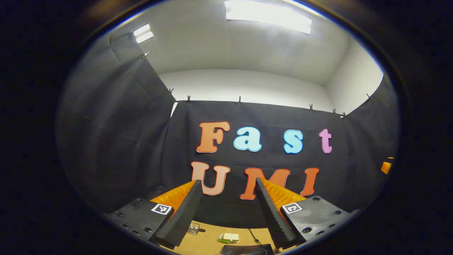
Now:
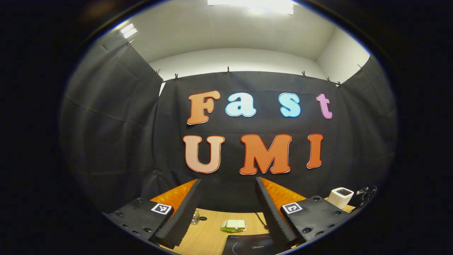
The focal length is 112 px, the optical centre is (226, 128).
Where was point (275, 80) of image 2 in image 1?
[283, 115]
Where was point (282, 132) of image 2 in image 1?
[283, 167]
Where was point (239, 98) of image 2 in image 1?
[247, 132]
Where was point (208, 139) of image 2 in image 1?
[215, 167]
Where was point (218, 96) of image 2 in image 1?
[227, 128]
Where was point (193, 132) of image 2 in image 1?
[201, 159]
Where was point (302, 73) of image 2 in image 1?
[309, 107]
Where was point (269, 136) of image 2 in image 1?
[270, 170]
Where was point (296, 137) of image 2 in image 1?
[294, 171]
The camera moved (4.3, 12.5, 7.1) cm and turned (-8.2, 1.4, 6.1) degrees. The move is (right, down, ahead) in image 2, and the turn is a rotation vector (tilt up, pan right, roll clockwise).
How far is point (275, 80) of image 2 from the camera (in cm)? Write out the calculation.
In image 1: (283, 115)
Lens distortion: too large to triangulate
Depth ≈ 67.8 cm
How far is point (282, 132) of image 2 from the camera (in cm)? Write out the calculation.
In image 1: (283, 167)
Lens distortion: too large to triangulate
Depth ≈ 57.7 cm
